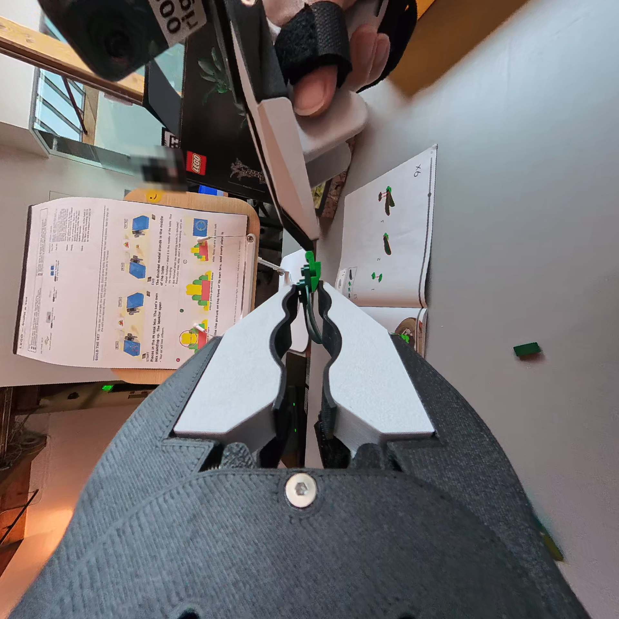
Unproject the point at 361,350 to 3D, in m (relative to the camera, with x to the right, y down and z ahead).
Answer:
(0.018, 0.014, 0.088)

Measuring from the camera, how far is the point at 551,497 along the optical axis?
19.8 centimetres

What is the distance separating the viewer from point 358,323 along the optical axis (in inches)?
4.00

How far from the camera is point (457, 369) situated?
0.267 meters

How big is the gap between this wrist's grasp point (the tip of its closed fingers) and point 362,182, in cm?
33.8

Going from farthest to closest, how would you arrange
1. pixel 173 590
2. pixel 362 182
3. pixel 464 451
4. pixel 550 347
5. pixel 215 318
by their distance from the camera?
1. pixel 215 318
2. pixel 362 182
3. pixel 550 347
4. pixel 464 451
5. pixel 173 590

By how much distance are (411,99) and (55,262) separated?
0.611 metres

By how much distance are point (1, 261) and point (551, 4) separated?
4996mm

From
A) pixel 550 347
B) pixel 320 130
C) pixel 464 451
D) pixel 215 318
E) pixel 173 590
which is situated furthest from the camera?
pixel 215 318

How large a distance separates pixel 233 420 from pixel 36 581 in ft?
0.127

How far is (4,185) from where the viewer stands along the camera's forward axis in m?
3.225

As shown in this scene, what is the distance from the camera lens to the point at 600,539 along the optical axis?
0.576ft

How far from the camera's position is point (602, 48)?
191 millimetres

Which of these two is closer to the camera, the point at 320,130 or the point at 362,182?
the point at 320,130

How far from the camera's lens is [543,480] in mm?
203

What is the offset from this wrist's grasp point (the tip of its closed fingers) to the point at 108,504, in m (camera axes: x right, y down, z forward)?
(-0.040, 0.053, -0.101)

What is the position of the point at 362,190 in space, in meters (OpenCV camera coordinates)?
(0.086, -0.193, 0.419)

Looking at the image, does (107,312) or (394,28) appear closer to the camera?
(394,28)

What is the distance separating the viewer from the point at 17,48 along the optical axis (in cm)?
201.8

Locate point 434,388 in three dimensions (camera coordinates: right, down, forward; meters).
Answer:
(0.036, 0.023, 0.075)

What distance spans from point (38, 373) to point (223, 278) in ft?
15.058

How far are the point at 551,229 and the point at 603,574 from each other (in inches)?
9.63

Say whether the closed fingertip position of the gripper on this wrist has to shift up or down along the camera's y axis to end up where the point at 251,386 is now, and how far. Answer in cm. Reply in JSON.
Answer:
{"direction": "down", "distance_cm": 3.7}

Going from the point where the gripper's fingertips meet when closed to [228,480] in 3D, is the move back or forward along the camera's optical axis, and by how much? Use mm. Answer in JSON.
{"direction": "back", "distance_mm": 101}

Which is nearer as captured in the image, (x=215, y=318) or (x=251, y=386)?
(x=251, y=386)

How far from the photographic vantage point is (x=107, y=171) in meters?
3.793

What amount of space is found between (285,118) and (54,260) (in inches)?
21.14
